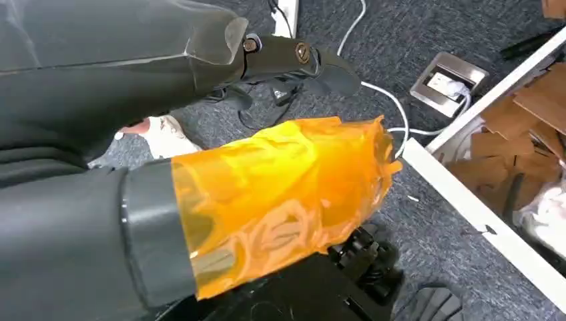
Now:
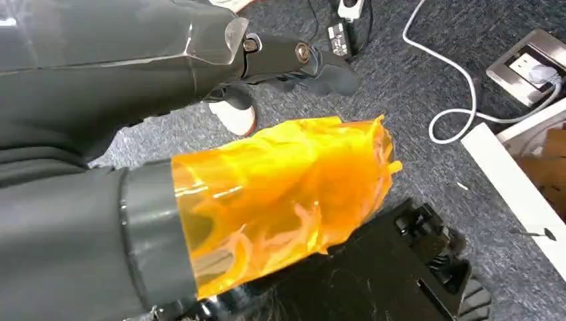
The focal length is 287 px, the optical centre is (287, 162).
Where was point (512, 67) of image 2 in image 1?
[429, 85]
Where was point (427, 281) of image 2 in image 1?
[357, 298]
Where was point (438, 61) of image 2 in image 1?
[368, 89]
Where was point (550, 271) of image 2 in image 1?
[506, 265]
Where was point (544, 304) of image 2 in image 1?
[509, 298]
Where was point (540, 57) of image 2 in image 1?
[450, 74]
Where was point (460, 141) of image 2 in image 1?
[402, 157]
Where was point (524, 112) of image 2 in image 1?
[448, 122]
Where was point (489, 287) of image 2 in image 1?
[458, 292]
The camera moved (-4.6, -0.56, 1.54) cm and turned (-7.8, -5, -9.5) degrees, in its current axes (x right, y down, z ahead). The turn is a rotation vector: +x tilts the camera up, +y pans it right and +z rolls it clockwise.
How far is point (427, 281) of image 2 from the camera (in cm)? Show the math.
Match in image 1: (357, 298)
Lens distortion: small
Corrected for the turn = (357, 298) rotated by (7.8, 5, 9.5) degrees = (360, 266)
Shift in x = 360 − 427 = -67 px
Pixels from centre = 360 − 287 = 73 px
Depth = (focal length × move right − pixels from centre × move ahead) / shift = (287 × (-4.6) − 73 × 1.54) / (-67) = (-1320.2 − 112.42) / (-67) = -1432.62 / (-67) = 21.4 cm
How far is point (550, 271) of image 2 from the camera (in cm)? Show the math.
Match in image 1: (506, 265)
Lens distortion: small
Corrected for the turn = (506, 265) rotated by (7.8, 5, 9.5) degrees = (518, 265)
Shift in x = 518 − 550 = -32 px
Pixels from centre = 518 − 287 = 231 px
Depth = (focal length × move right − pixels from centre × move ahead) / shift = (287 × (-4.6) − 231 × 1.54) / (-32) = (-1320.2 − 355.74) / (-32) = -1675.94 / (-32) = 52.4 cm
